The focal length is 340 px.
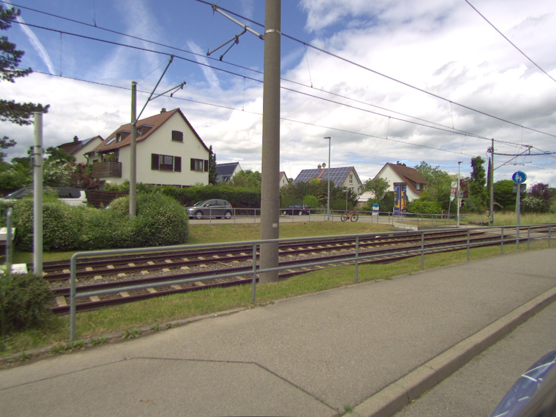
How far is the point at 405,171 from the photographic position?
59570 mm

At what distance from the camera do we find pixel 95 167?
30098 mm

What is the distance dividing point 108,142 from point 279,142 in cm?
3512

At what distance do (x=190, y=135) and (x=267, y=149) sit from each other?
29.6m

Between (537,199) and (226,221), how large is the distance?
64.5m

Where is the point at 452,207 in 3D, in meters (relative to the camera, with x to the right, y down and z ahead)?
(18.04, -0.09, 37.06)

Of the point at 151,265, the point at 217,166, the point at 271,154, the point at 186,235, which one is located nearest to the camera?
the point at 271,154

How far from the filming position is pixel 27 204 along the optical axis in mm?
12347

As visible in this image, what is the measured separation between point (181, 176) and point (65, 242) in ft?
70.6

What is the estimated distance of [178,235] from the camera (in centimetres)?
1586

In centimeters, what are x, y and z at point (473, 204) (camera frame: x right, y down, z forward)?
(2646, -60, 4873)

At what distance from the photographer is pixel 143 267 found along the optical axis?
10430 mm

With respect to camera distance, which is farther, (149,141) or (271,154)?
(149,141)

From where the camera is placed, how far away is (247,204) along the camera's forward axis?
3187 centimetres

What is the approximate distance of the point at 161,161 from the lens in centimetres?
3624

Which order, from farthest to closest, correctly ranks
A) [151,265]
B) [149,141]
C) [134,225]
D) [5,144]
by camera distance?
[5,144] → [149,141] → [134,225] → [151,265]

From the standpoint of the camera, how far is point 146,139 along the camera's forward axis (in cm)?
3091

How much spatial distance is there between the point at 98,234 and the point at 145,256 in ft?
8.56

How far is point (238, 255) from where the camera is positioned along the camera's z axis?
1264 centimetres

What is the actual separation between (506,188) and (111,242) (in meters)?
61.6

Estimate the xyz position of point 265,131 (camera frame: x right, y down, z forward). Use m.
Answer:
(-0.26, -1.49, 6.93)

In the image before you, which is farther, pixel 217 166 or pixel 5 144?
pixel 217 166

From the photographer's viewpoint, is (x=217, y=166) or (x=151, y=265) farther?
(x=217, y=166)
